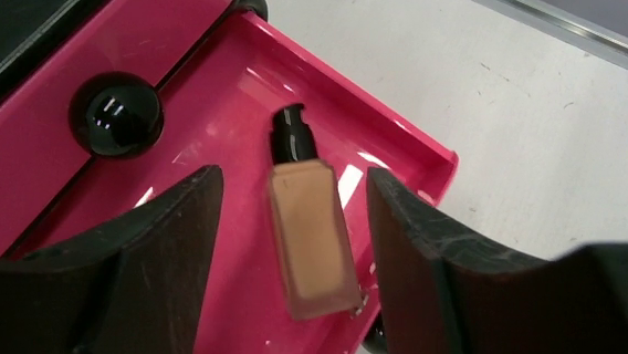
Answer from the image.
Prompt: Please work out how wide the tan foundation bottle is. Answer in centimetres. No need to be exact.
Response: Approximately 3 centimeters

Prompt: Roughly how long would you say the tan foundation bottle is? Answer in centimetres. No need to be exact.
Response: Approximately 10 centimeters

